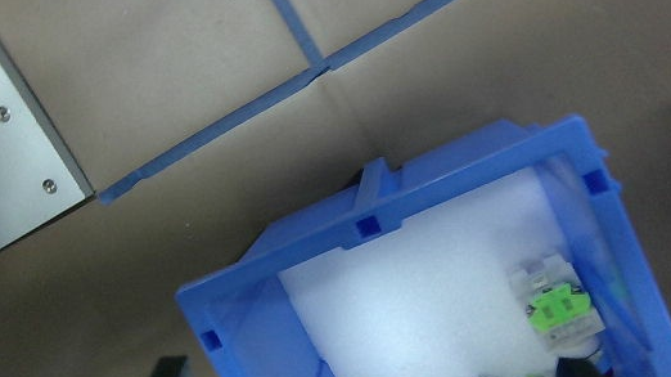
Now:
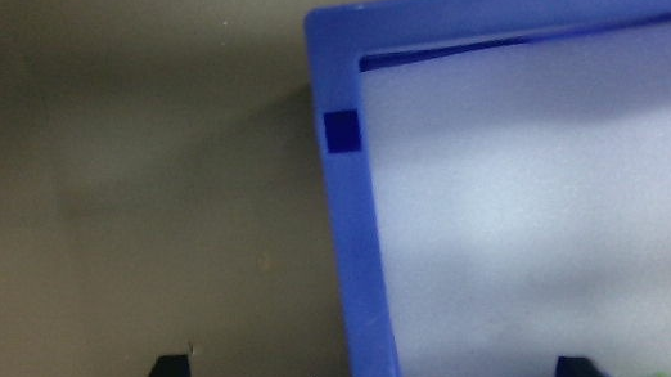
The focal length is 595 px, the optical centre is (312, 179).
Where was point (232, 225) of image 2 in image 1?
hidden
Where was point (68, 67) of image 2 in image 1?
[106, 278]
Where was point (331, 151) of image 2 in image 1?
[210, 350]
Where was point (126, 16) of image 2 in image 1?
[128, 239]
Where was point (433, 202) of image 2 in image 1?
[340, 304]
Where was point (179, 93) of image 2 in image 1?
[173, 275]
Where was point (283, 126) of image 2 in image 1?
hidden
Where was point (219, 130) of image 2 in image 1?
hidden
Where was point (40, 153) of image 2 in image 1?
[106, 333]
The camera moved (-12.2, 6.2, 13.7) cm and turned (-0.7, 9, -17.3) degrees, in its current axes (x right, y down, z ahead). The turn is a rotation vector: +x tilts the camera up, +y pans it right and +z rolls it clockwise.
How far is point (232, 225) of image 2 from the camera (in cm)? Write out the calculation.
Same point in image 1: hidden, so can't triangulate
Depth: about 28.8 cm
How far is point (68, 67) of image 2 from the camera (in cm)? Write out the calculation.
Same point in image 1: (106, 278)
Lens distortion: small
With the camera's turn undone = (106, 278) rotated by (0.7, -9, 17.3) degrees = (-25, 193)
Disparity in y = 193 - 67 = 126 px
Pixels from centre = 193 - 179 = 14 px
Depth = (focal length * move down - pixels from centre * move ahead) / disparity = (595 * 6.2 - 14 * 13.7) / 126 = (3689 - 191.8) / 126 = 3497.2 / 126 = 27.8 cm
